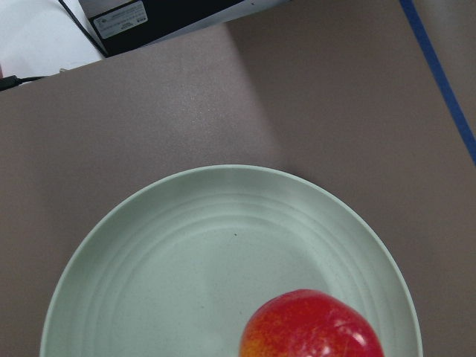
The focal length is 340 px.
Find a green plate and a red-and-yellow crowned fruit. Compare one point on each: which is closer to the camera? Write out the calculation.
Green plate: pixel (186, 260), depth ≈ 24.2 cm
Red-and-yellow crowned fruit: pixel (312, 327), depth ≈ 16.7 cm
Depths: 16.7 < 24.2
Closer to the camera: red-and-yellow crowned fruit
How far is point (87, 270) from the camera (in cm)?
21.9
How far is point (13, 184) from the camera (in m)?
0.253
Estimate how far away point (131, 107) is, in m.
0.270
